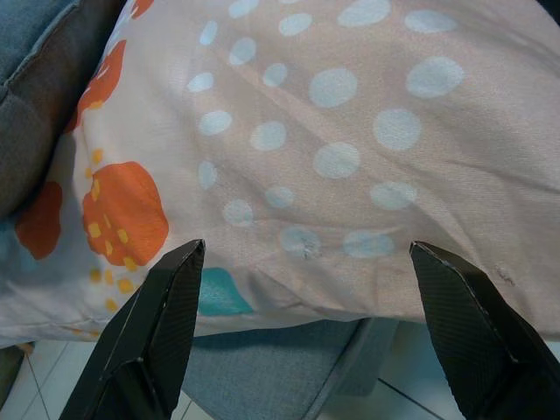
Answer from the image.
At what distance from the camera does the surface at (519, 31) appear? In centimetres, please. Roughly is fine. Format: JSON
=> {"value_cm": 11}
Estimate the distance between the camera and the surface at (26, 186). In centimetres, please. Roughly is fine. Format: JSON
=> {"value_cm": 24}
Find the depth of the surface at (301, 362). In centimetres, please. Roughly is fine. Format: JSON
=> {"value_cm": 27}
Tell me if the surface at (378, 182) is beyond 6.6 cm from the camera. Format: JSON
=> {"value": true}
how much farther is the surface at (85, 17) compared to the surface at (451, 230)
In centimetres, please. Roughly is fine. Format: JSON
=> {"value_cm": 16}
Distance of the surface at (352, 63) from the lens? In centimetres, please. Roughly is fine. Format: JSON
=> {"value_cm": 13}
